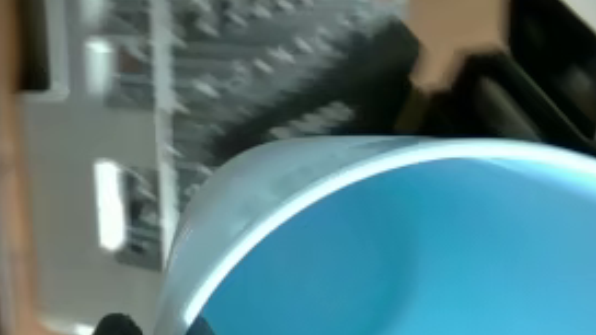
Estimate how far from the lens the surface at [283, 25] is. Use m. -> 0.708
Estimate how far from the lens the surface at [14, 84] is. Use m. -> 0.397
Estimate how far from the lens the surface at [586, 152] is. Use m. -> 0.228
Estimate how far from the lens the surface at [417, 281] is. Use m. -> 0.149
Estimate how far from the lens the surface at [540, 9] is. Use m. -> 0.203
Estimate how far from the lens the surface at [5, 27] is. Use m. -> 0.382
